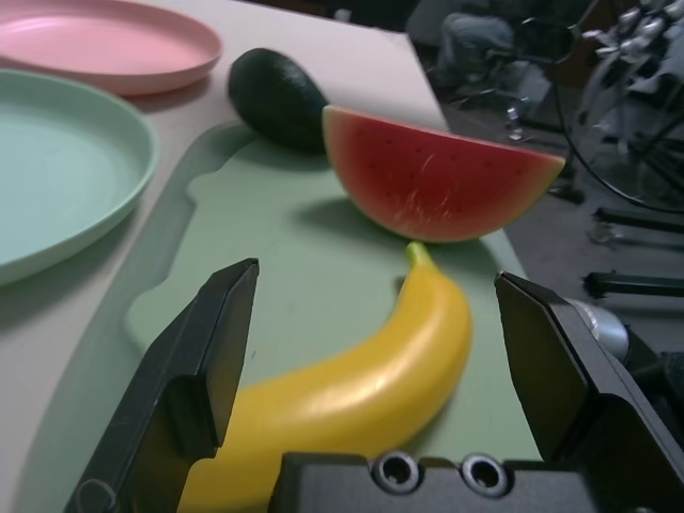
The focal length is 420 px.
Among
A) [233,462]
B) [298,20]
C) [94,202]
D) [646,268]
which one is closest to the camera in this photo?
[233,462]

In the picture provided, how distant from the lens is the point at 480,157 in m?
0.223

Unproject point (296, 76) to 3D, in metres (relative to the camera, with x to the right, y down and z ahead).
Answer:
(-0.031, -0.125, 0.288)

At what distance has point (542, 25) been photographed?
7.823 ft

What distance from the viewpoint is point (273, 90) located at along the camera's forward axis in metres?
0.286

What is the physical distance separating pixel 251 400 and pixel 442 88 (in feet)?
9.564

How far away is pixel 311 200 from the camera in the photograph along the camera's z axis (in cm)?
27.7

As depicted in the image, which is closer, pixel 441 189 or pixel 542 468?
pixel 542 468

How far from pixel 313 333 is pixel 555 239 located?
1753 millimetres

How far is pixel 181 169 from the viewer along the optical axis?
0.898 ft

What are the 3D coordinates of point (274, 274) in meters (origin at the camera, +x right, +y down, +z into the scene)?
(-0.035, 0.008, 0.221)

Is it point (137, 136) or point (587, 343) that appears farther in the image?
point (137, 136)

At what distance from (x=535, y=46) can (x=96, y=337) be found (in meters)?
2.895

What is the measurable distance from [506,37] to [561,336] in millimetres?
2847

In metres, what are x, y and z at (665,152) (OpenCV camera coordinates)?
(1.825, -0.600, 2.358)

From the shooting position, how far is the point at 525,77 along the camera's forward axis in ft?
8.858

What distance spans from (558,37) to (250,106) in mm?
2736

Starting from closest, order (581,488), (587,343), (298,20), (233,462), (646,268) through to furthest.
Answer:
1. (581,488)
2. (587,343)
3. (233,462)
4. (298,20)
5. (646,268)

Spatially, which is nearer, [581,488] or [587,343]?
[581,488]

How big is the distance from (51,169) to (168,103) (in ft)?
0.407

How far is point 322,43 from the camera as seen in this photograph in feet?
1.798

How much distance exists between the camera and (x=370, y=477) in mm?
60

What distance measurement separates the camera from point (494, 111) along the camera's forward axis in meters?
2.749
